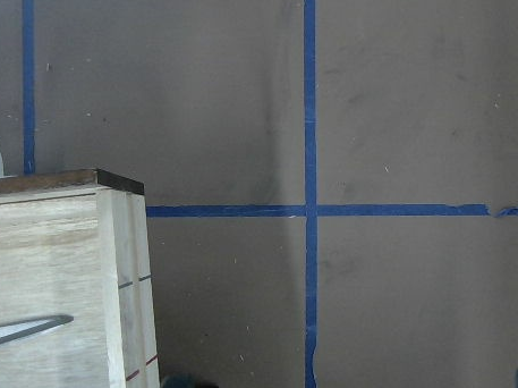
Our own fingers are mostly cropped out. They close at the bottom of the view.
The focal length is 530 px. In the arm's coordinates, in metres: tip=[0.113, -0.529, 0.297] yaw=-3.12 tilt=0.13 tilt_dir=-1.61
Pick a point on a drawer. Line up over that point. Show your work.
Drawer: pixel (50, 294)
Going straight down, the gripper lands at: (326, 269)
Offset right in the picture ≈ -0.183 m
Offset up in the picture ≈ 0.000 m
Picture right, in the arm's axes = (cos(yaw), sin(yaw)) = (cos(-3.12), sin(-3.12)) = (-1.000, -0.022)
Picture up, in the arm's axes = (-sin(yaw), cos(yaw)) = (0.022, -1.000)
Move = offset right × picture right + offset up × picture up = -0.183 × (-1.000, -0.022) + 0.000 × (0.022, -1.000) = (0.183, 0.004) m
Goal = tip + move = (0.113, -0.529) + (0.183, 0.004) = (0.296, -0.525) m
Distance to move = √(0.183² + 0.004²) = 0.183 m
Lined up to begin with (within 0.02 m)? 0.183 ≥ 0.02, so no
